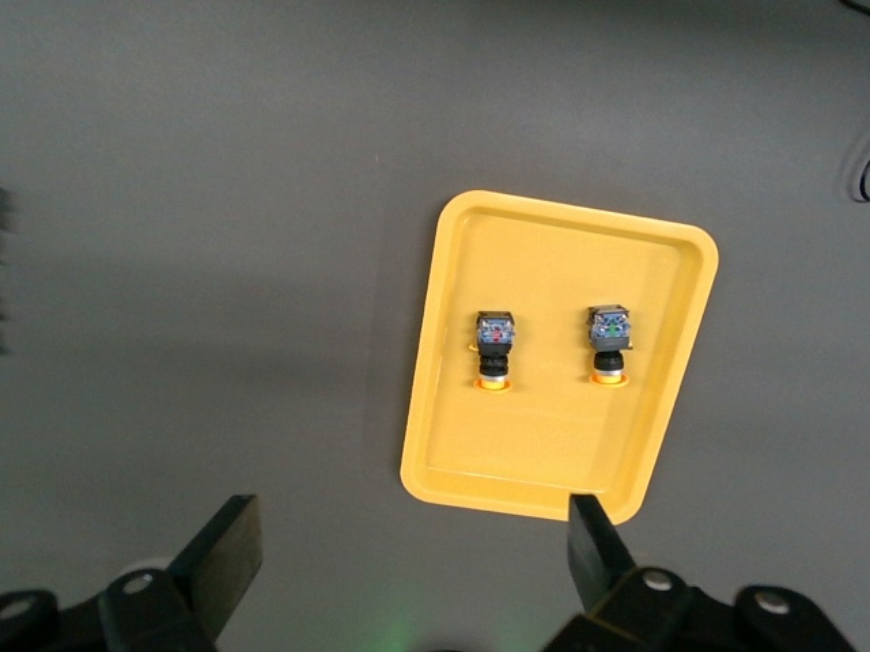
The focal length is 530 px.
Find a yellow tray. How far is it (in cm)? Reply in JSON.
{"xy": [560, 435], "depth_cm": 57.9}
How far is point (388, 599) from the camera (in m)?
0.652
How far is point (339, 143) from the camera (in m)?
0.488
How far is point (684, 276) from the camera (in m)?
0.513
